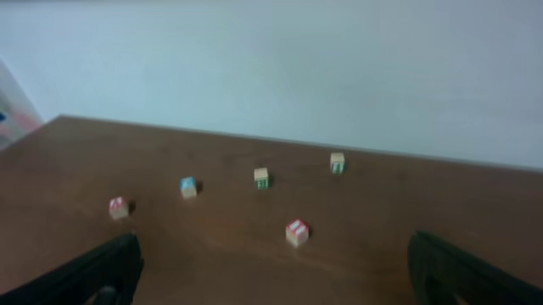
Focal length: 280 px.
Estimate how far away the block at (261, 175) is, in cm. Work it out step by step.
Actual size ≈ 4.7 cm
Endpoints: (261, 168), (261, 189)
Size in pixels = 189 - 168 = 21 px
Distance = focal length * actual size / size in pixels = 280 * 4.7 / 21 = 62.7 cm
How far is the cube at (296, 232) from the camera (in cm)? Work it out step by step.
Actual size ≈ 4.5 cm
Endpoints: (288, 241), (305, 224)
Size in pixels = sqrt((305 - 288)^2 + (241 - 224)^2) = 24 px
Distance = focal length * actual size / size in pixels = 280 * 4.5 / 24 = 52.5 cm
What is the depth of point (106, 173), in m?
0.71
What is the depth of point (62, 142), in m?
0.84
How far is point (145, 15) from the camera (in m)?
0.70
